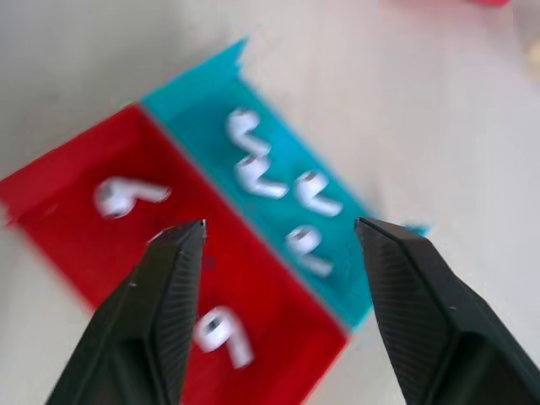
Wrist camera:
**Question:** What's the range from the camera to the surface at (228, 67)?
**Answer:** It's 23 cm away.

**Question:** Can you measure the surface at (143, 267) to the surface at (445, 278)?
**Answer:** About 6 cm apart.

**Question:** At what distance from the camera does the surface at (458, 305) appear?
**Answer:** Estimated at 6 cm.

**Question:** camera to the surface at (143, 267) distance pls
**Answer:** I'd say 7 cm.

